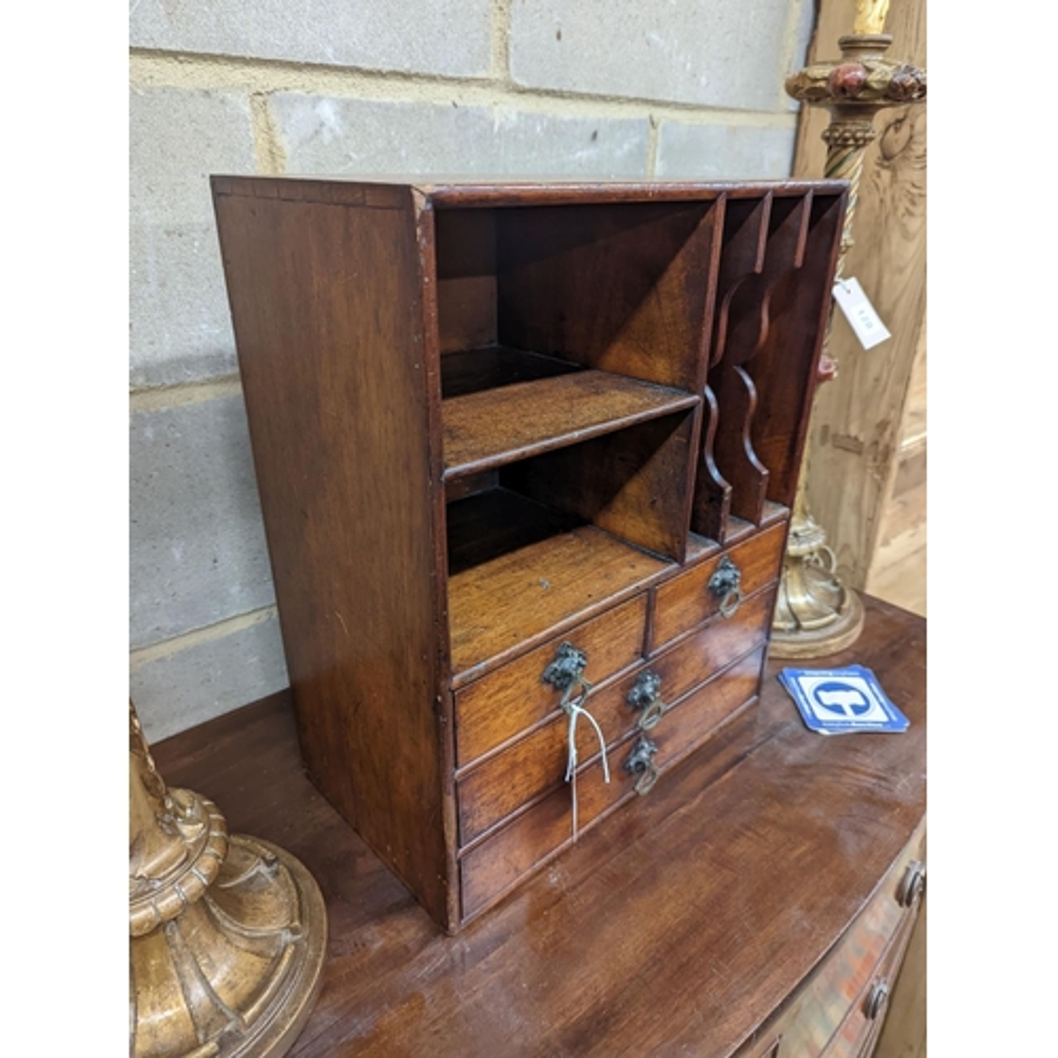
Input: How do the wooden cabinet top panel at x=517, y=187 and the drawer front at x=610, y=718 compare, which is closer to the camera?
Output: wooden cabinet top panel
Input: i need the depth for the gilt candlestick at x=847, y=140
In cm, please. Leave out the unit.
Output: 91.4
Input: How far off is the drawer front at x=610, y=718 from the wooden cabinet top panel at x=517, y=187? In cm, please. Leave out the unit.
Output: 39.4
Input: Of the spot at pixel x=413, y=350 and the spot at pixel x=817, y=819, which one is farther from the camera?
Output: spot at pixel x=817, y=819
